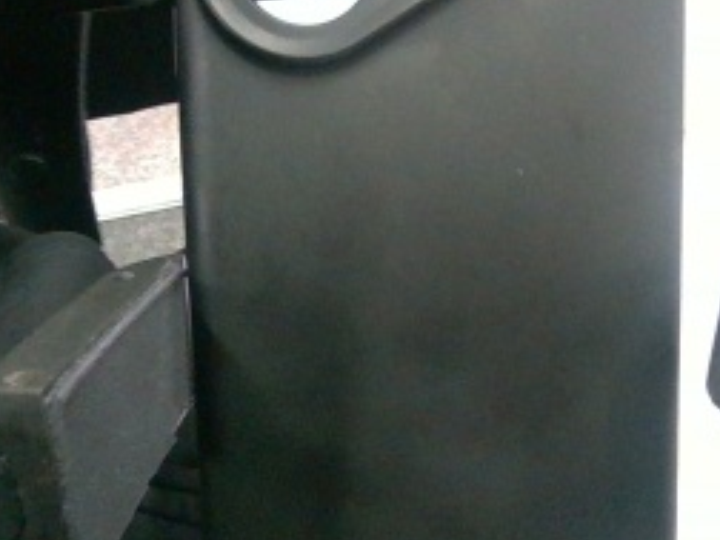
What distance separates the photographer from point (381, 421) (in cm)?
8.3

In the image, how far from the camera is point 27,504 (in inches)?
2.38

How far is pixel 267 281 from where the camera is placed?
0.083 m

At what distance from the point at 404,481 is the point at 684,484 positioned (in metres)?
0.171

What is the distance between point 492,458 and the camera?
0.083 meters

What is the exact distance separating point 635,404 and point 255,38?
70 millimetres

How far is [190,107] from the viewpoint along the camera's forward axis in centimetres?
8.5

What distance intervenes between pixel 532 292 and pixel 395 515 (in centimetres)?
3.5

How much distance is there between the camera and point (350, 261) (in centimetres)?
8.2

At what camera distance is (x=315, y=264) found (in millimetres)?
83

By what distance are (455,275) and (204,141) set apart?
3.8 cm

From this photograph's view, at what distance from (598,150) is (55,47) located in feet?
1.339

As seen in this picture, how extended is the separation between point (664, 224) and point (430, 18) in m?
0.041

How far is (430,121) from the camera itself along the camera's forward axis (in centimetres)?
8.1

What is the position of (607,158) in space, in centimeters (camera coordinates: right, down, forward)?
(3.3, -1.5, 8.0)

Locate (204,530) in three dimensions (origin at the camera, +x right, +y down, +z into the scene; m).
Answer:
(-0.021, 0.035, 0.086)

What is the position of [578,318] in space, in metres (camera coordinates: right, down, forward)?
(0.029, 0.006, 0.081)

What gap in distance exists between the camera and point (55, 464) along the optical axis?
59mm
